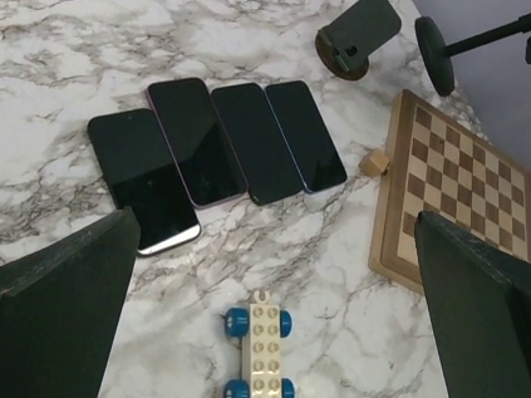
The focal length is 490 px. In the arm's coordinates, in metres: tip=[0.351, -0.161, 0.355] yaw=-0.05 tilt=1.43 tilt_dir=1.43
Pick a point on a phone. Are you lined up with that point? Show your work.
Phone: pixel (129, 143)
Spot straight below the gripper: (78, 362)
Gap right in the picture ≈ 0.005 m
Gap up in the picture ≈ 0.201 m
Picture right, in the arm's axes = (cos(yaw), sin(yaw)) = (cos(-0.05), sin(-0.05)) = (0.999, -0.050)
Picture up, in the arm's axes = (-sin(yaw), cos(yaw)) = (0.050, 0.999)
Move = gap right * picture right + gap up * picture up = 0.005 * (0.999, -0.050) + 0.201 * (0.050, 0.999) = (0.015, 0.201) m
New position = tip + move = (0.351, -0.161) + (0.015, 0.201) = (0.366, 0.040) m
Distance to move = sqrt(0.015^2 + 0.201^2) = 0.202 m
Lined up (within 0.02 m)? 0.202 >= 0.02, so no
